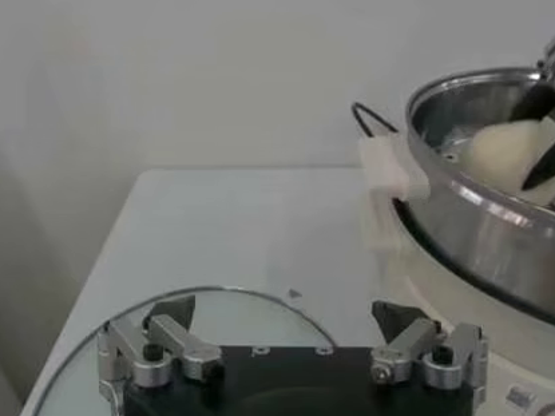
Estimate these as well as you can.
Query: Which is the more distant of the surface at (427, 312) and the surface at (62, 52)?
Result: the surface at (62, 52)
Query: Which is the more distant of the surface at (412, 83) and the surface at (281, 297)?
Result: the surface at (412, 83)
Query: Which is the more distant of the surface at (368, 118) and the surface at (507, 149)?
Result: the surface at (368, 118)
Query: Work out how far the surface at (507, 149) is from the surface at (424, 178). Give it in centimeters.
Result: 7.3 centimetres
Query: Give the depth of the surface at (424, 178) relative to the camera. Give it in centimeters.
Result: 31.6 centimetres
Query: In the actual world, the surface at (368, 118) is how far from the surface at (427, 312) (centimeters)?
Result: 37.5 centimetres
